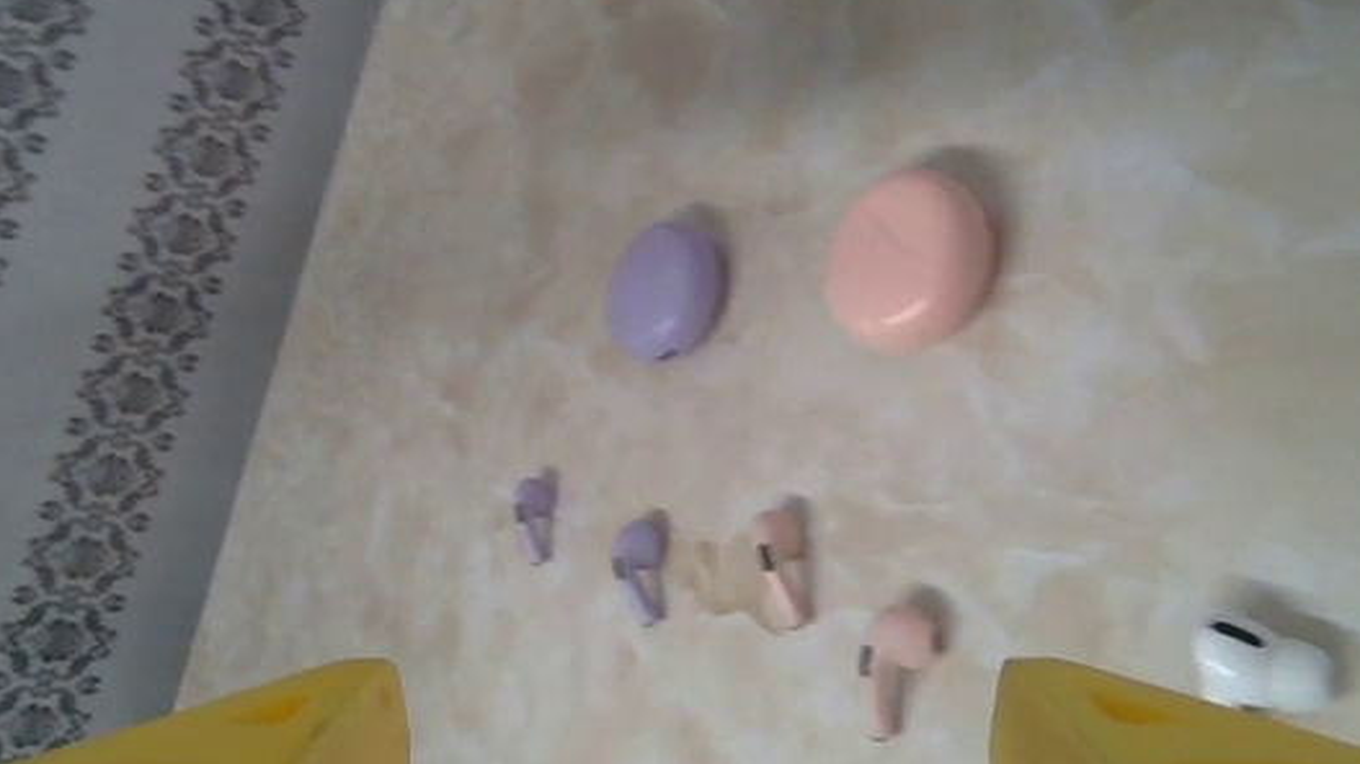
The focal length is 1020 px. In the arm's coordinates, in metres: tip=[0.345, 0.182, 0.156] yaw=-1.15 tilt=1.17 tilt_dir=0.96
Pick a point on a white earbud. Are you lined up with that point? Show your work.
White earbud: pixel (1258, 669)
Spot straight below the gripper: (1325, 760)
Gap right in the image: about -0.002 m
Gap up in the image: about 0.014 m
Image right, in the arm's axes = (cos(yaw), sin(yaw)) = (cos(-1.15), sin(-1.15)) = (0.408, -0.913)
Image up, in the arm's axes = (-sin(yaw), cos(yaw)) = (0.913, 0.408)
Move = gap right * image right + gap up * image up = -0.002 * (0.408, -0.913) + 0.014 * (0.913, 0.408) = (0.012, 0.008) m
Goal = tip + move = (0.345, 0.182) + (0.012, 0.008) = (0.357, 0.190) m
Length of the move = sqrt(0.012^2 + 0.008^2) = 0.014 m
Lined up (within 0.02 m)? 0.014 < 0.02, so yes
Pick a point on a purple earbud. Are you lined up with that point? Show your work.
Purple earbud: pixel (638, 545)
Spot straight below the gripper: (1325, 760)
Gap right in the image: about -0.185 m
Gap up in the image: about 0.073 m
Image right, in the arm's axes = (cos(yaw), sin(yaw)) = (cos(-1.15), sin(-1.15)) = (0.408, -0.913)
Image up, in the arm's axes = (-sin(yaw), cos(yaw)) = (0.913, 0.408)
Move = gap right * image right + gap up * image up = -0.185 * (0.408, -0.913) + 0.073 * (0.913, 0.408) = (-0.009, 0.199) m
Goal = tip + move = (0.345, 0.182) + (-0.009, 0.199) = (0.336, 0.381) m
Length of the move = sqrt((-0.009)^2 + 0.199^2) = 0.199 m
Lined up (within 0.02 m)? 0.199 >= 0.02, so no
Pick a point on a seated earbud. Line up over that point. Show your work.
Seated earbud: pixel (783, 540)
Spot straight below the gripper: (1325, 760)
Gap right in the image: about -0.121 m
Gap up in the image: about 0.062 m
Image right, in the arm's axes = (cos(yaw), sin(yaw)) = (cos(-1.15), sin(-1.15)) = (0.408, -0.913)
Image up, in the arm's axes = (-sin(yaw), cos(yaw)) = (0.913, 0.408)
Move = gap right * image right + gap up * image up = -0.121 * (0.408, -0.913) + 0.062 * (0.913, 0.408) = (0.007, 0.136) m
Goal = tip + move = (0.345, 0.182) + (0.007, 0.136) = (0.352, 0.318) m
Length of the move = sqrt(0.007^2 + 0.136^2) = 0.136 m
Lined up already (within 0.02 m)? 0.136 >= 0.02, so no
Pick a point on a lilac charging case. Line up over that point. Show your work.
Lilac charging case: pixel (669, 282)
Spot straight below the gripper: (1325, 760)
Gap right in the image: about -0.154 m
Gap up in the image: about 0.152 m
Image right, in the arm's axes = (cos(yaw), sin(yaw)) = (cos(-1.15), sin(-1.15)) = (0.408, -0.913)
Image up, in the arm's axes = (-sin(yaw), cos(yaw)) = (0.913, 0.408)
Move = gap right * image right + gap up * image up = -0.154 * (0.408, -0.913) + 0.152 * (0.913, 0.408) = (0.076, 0.203) m
Goal = tip + move = (0.345, 0.182) + (0.076, 0.203) = (0.421, 0.385) m
Length of the move = sqrt(0.076^2 + 0.203^2) = 0.217 m
Lined up already (within 0.02 m)? 0.217 >= 0.02, so no
